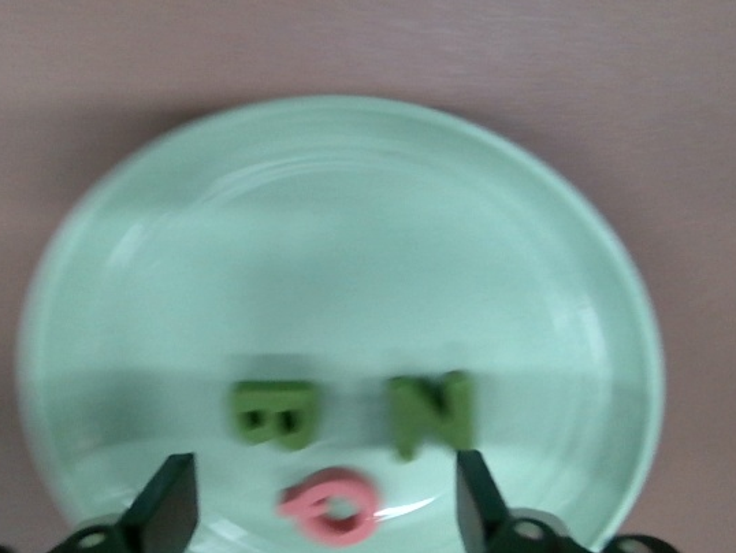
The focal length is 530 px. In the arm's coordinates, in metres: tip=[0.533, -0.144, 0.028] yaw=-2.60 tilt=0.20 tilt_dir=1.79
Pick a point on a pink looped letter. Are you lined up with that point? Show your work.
Pink looped letter: at (327, 512)
Where the gripper would land: (334, 418)
Offset right in the image ≈ -0.004 m
Offset up in the image ≈ -0.040 m
Image right, in the arm's axes = (cos(yaw), sin(yaw)) = (cos(-2.60), sin(-2.60)) = (-0.857, -0.516)
Image up, in the arm's axes = (-sin(yaw), cos(yaw)) = (0.516, -0.857)
Move = offset right * image right + offset up * image up = -0.004 * (-0.857, -0.516) + (-0.040) * (0.516, -0.857) = (-0.017, 0.036) m
New position = tip + move = (0.533, -0.144) + (-0.017, 0.036) = (0.516, -0.108) m
Length of the move = sqrt((-0.017)^2 + 0.036^2) = 0.040 m
Lined up (within 0.02 m)? 0.040 >= 0.02, so no
